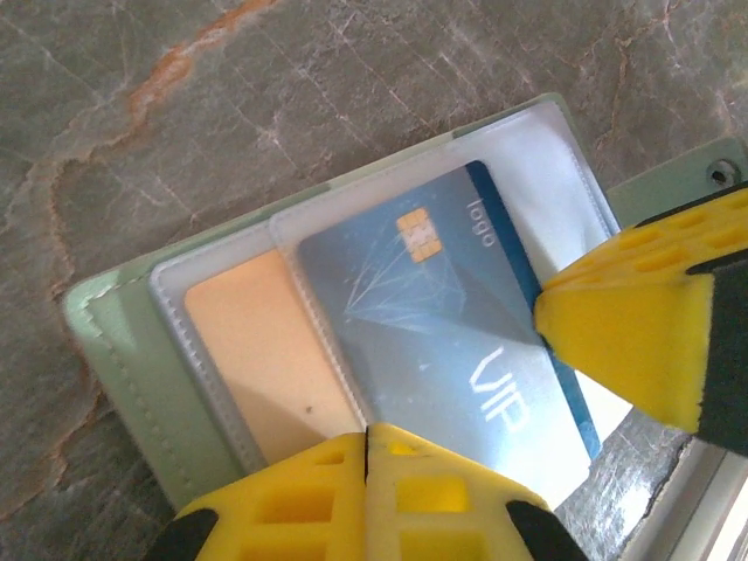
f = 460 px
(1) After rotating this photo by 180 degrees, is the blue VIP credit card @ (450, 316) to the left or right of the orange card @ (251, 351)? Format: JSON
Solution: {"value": "left"}
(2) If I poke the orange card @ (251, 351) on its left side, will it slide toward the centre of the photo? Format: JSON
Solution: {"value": "yes"}
